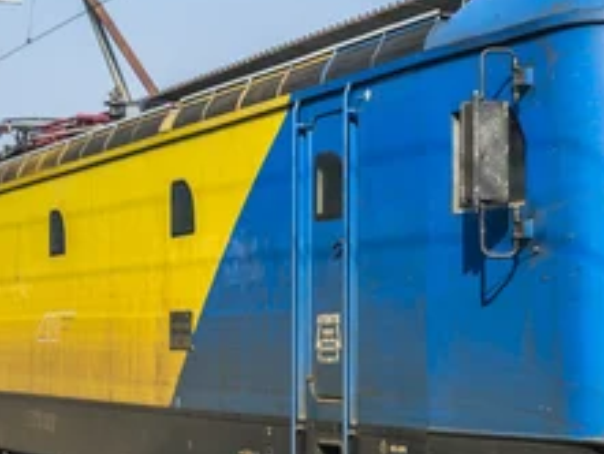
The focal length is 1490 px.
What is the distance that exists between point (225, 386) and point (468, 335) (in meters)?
2.78

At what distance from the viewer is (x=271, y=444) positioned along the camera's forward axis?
28.2 ft

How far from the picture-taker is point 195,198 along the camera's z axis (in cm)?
985

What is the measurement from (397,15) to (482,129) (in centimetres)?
669

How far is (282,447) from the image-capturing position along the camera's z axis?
27.8ft

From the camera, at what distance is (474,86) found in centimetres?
695

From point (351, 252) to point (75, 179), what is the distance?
451cm

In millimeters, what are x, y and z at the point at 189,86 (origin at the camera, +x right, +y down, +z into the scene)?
(-1183, -1497, 15982)

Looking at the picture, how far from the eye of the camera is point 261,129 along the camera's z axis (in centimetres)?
900

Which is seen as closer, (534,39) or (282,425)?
(534,39)

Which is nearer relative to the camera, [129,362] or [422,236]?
[422,236]

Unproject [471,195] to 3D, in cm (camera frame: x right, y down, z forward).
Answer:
(73, -14, 640)

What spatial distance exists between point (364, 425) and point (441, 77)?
72.6 inches

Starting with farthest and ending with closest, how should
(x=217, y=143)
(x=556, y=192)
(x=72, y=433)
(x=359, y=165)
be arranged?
(x=72, y=433)
(x=217, y=143)
(x=359, y=165)
(x=556, y=192)

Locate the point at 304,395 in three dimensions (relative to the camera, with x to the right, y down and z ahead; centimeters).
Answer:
(2, 94, 835)

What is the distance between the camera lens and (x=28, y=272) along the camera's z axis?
12970mm

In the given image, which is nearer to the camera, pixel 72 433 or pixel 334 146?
pixel 334 146

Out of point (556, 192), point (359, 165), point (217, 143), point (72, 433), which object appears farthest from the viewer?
point (72, 433)

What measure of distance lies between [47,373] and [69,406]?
61 centimetres

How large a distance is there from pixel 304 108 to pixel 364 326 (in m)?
1.46

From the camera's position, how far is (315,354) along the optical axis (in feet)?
27.2

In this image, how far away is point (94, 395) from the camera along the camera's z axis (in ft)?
37.7

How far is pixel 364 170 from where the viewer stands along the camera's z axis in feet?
25.8
